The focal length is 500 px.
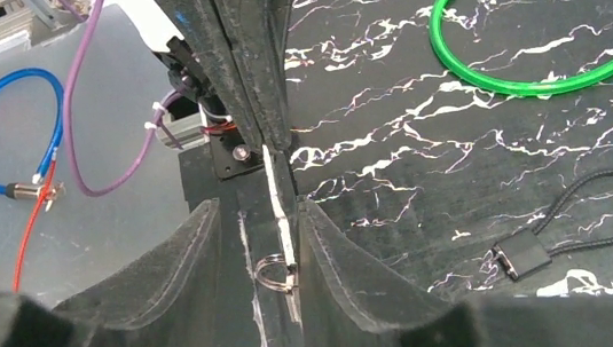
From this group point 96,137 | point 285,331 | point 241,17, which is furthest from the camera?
point 96,137

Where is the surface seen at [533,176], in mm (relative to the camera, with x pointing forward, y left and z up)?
(472, -205, -2)

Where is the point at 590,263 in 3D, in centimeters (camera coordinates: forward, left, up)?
(43.2, -23.2, -7.3)

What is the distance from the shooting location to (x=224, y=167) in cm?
55.3

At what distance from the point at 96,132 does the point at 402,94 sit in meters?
0.389

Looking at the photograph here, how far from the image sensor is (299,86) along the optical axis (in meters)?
0.579

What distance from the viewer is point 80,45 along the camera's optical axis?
699 millimetres

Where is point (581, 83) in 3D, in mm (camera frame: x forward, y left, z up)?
(489, -260, 87)

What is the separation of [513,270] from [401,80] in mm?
227

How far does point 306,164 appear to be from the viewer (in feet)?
1.751

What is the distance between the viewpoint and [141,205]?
0.564m

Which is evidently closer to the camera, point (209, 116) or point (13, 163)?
point (209, 116)

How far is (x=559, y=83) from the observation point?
49.3 cm

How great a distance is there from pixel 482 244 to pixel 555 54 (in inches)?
8.43

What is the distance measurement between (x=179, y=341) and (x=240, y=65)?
8.0cm

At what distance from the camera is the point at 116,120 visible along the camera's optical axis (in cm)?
62.8

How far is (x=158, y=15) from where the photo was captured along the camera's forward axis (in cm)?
42.7

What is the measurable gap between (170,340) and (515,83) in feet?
1.667

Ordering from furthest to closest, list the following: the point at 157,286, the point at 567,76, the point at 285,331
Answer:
the point at 567,76 → the point at 285,331 → the point at 157,286

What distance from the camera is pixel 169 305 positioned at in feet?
0.234

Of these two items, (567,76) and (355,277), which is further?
(567,76)

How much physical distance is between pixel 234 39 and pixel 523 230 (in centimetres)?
37.8

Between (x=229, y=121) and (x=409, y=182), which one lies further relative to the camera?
(x=229, y=121)
